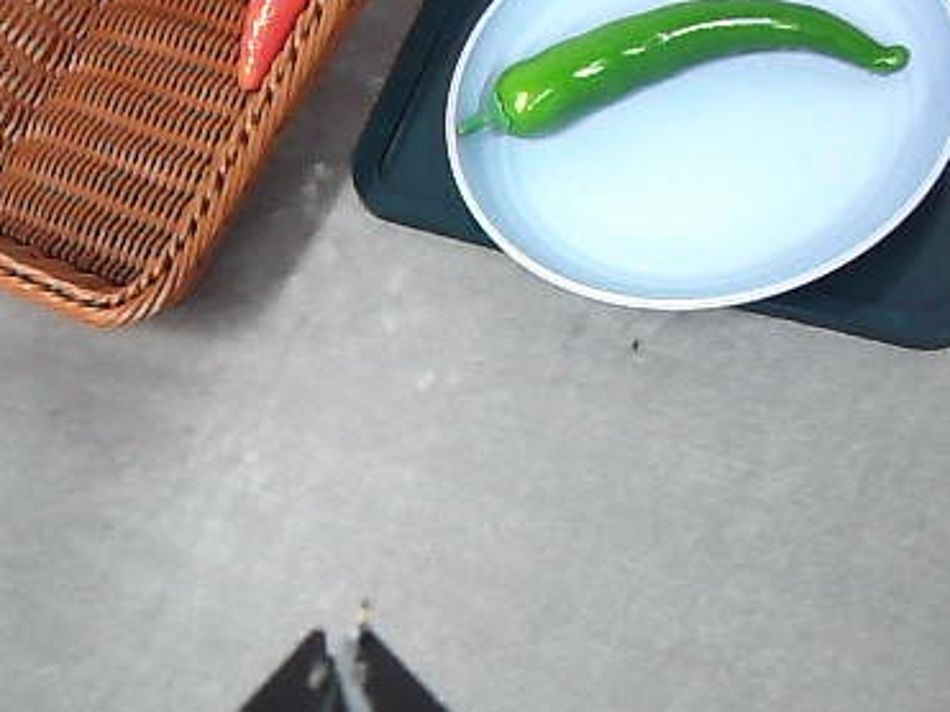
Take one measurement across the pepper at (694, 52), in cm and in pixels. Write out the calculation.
Real span: about 14.2 cm
Endpoints: (493, 89), (851, 25)
Span in pixels = sqrt((851 - 493)^2 + (89 - 25)^2) = 364 px
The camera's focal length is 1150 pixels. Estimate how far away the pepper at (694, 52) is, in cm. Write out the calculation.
Depth = focal length * real span / span in pixels = 1150 * 14.2 / 364 = 44.9 cm
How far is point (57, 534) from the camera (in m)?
0.51
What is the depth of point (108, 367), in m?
0.54
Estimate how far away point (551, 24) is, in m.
0.51
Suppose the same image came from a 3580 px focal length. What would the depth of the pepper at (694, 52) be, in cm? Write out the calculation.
Depth = focal length * real span / span in pixels = 3580 * 14.2 / 364 = 139.7 cm
